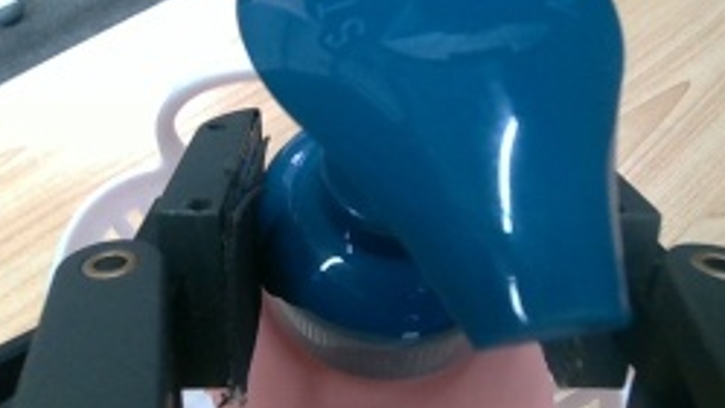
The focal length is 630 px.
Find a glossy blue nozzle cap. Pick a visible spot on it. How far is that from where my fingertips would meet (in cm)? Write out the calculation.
Where the fingertips would meet: pixel (397, 183), depth ≈ 11.2 cm
Glossy blue nozzle cap: pixel (429, 18), depth ≈ 6.3 cm
Ahead = object depth − fingertip depth = 6.3 − 11.2 = -4.9 cm
Right of the fingertips ≈ -0.1 cm
Down from the fingertips ≈ -1.7 cm
Distance = √(ahead² + right² + down²) = √((-4.9)² + (-0.1)² + (-1.7)²) = 5.2 cm
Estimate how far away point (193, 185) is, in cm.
8.8
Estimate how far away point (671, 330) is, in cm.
7.0
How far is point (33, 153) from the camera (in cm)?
29.5
